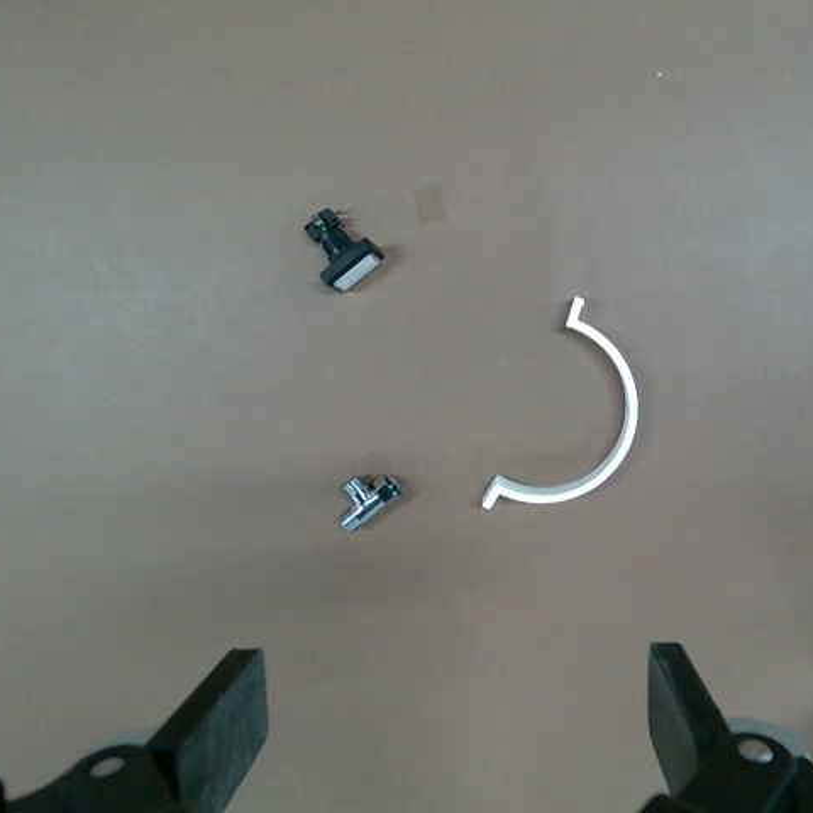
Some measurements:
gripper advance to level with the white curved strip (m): 0.402
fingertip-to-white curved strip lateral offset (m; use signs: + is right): 0.010
